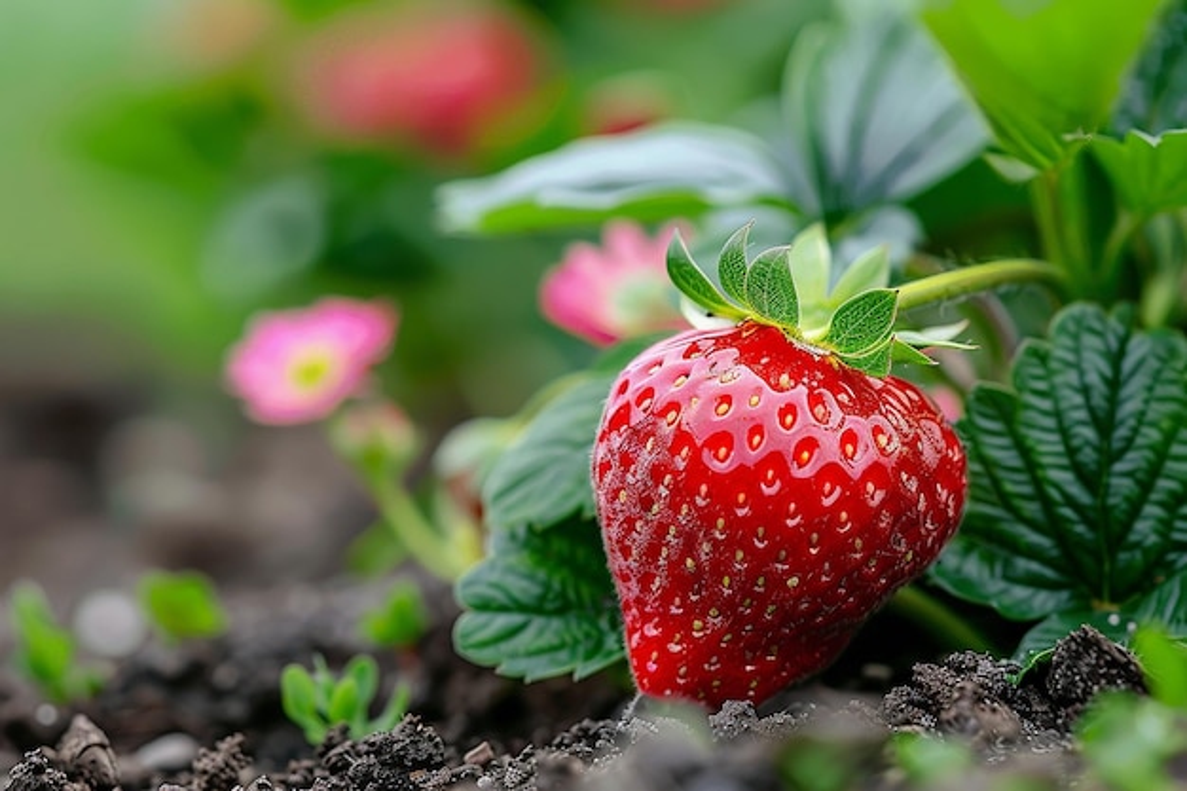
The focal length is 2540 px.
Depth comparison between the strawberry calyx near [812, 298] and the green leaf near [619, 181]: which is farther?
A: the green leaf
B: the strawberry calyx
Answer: A
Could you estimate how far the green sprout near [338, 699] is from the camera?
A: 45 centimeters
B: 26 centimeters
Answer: B
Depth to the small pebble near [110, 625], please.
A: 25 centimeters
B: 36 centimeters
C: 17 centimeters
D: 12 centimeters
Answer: B
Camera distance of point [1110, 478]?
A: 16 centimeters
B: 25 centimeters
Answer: B
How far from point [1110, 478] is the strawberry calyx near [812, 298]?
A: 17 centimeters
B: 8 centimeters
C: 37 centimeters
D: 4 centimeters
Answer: D
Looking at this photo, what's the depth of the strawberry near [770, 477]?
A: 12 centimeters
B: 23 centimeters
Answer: B
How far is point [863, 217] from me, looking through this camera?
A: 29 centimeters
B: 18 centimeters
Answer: A
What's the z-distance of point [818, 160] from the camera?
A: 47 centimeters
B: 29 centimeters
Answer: B
